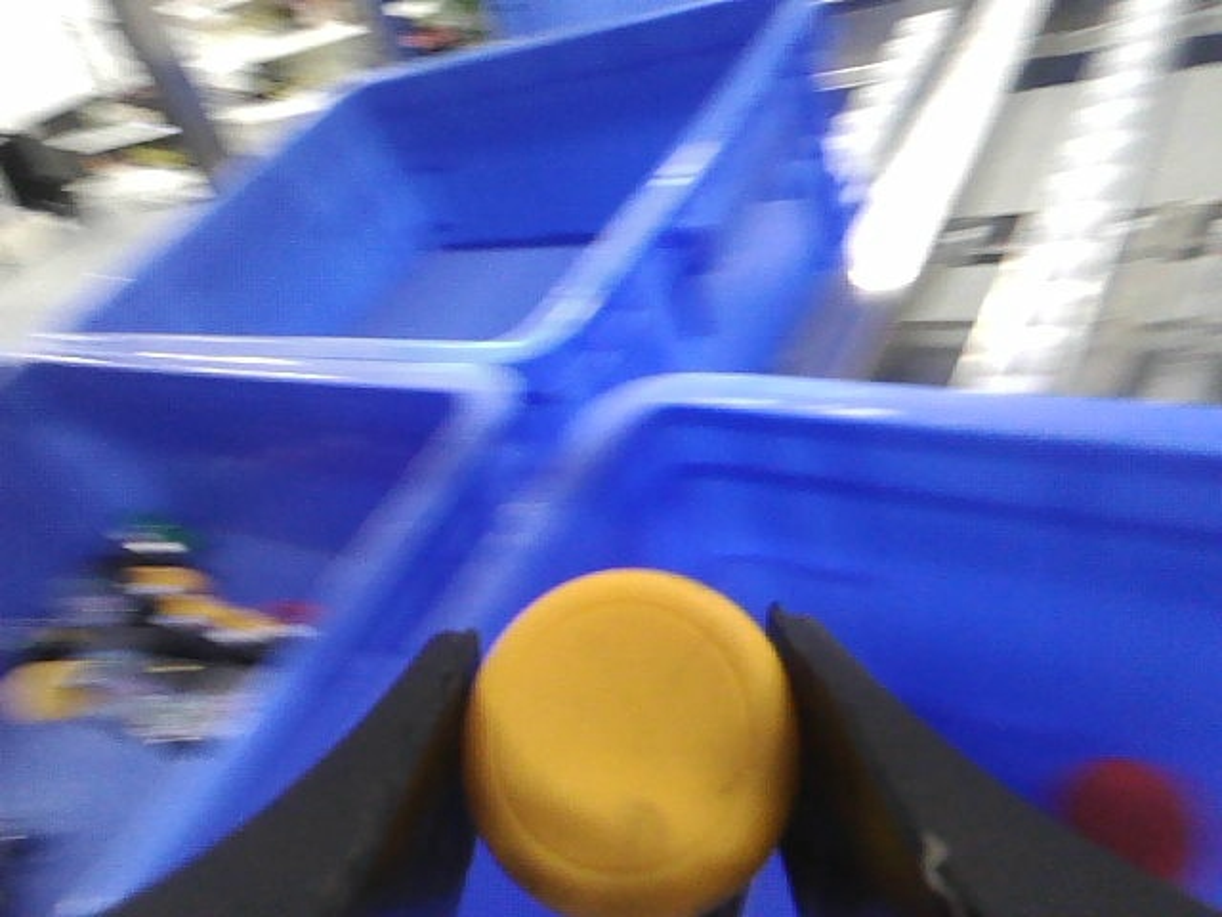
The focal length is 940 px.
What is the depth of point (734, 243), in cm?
48.8
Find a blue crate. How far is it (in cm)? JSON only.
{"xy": [587, 211], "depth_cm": 73.7}
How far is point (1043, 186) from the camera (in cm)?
63.3
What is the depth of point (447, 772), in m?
0.094
